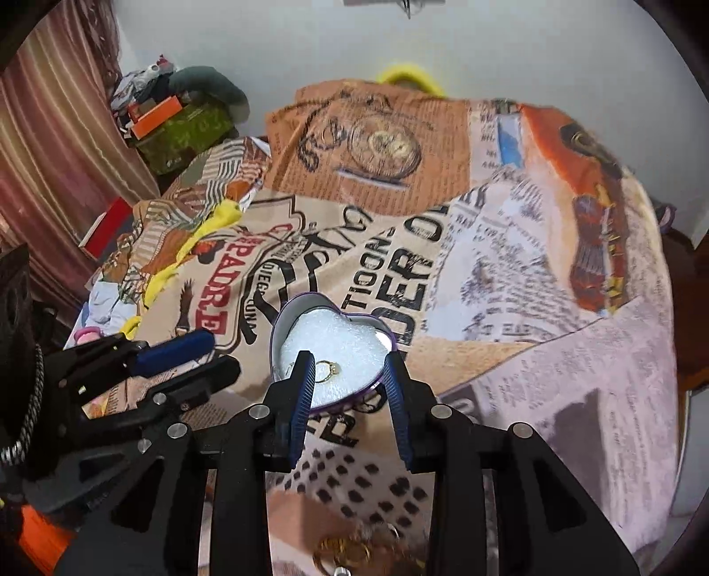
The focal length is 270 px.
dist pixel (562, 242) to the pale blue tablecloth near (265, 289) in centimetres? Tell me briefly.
The camera can't see the pale blue tablecloth from here.
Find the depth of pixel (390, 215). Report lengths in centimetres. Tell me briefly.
Roughly 39.1 centimeters.
